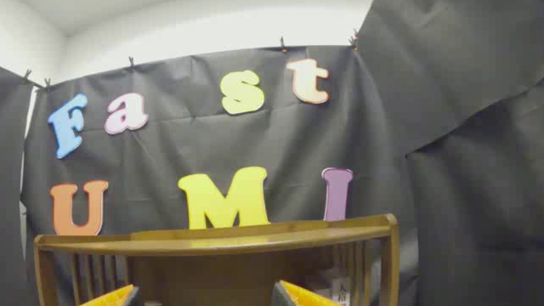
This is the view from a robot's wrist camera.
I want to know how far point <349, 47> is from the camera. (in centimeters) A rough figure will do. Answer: Approximately 131 cm.
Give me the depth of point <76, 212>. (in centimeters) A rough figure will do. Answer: Around 93 cm.
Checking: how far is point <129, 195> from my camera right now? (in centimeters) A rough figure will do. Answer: Approximately 99 cm.
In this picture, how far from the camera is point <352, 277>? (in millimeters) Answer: Somewhere near 450 mm.
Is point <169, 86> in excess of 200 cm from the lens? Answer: nope
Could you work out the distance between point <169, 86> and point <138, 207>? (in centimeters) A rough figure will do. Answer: Just about 66 cm.
